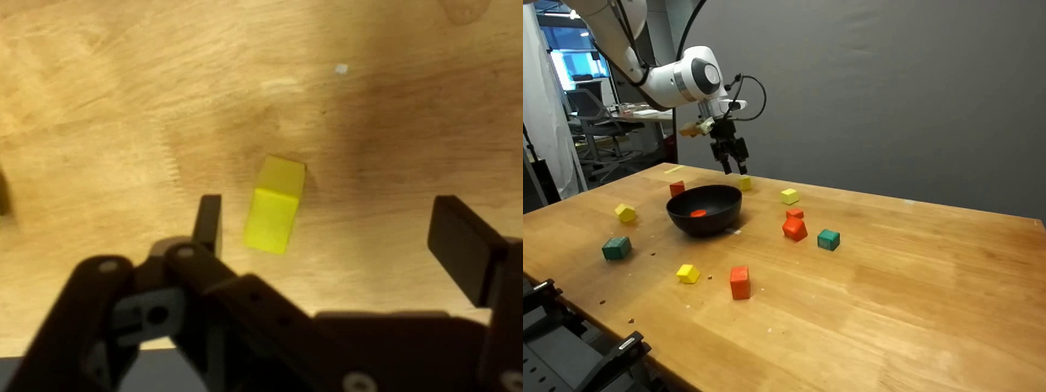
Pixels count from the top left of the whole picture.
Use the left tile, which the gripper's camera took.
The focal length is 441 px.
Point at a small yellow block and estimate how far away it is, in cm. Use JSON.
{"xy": [276, 206], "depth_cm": 17.8}
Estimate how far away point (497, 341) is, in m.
0.077
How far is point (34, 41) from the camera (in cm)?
20.1
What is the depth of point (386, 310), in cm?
22.8
